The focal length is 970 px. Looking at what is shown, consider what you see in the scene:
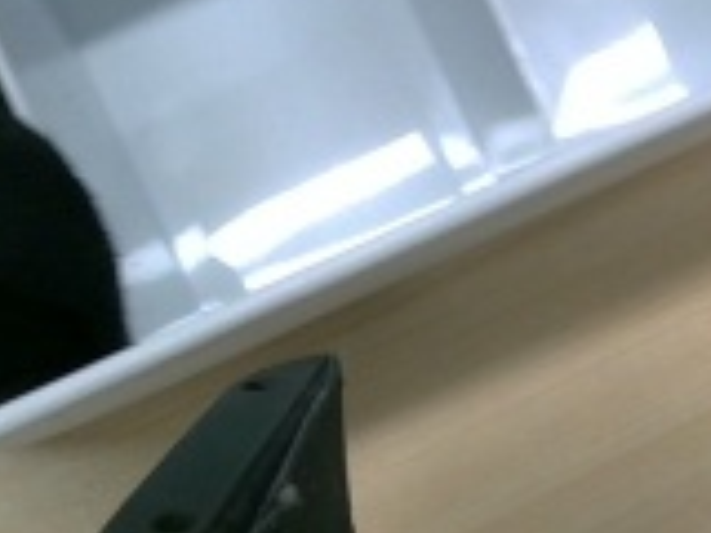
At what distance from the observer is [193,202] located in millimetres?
185

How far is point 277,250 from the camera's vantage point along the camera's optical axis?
0.183 metres

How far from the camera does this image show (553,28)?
0.187m

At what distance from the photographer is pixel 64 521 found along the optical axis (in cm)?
18.1

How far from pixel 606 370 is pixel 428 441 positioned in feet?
0.120

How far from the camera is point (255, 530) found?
0.075 meters

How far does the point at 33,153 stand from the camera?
5.25 inches

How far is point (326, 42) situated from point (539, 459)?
0.088 meters

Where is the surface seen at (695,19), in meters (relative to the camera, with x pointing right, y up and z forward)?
(0.067, 0.049, 0.186)

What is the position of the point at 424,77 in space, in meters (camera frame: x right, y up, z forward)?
(0.014, 0.035, 0.186)

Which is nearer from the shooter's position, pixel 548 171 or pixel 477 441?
pixel 548 171

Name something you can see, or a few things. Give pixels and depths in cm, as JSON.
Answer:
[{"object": "box", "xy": [606, 33], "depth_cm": 18.6}]

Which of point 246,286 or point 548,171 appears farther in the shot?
point 246,286

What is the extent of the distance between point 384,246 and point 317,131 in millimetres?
85

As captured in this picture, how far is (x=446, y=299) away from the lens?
182 mm

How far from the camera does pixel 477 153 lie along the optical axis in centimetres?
18.3

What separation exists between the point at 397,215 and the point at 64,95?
0.059 m

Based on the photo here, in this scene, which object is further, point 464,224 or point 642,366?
point 642,366
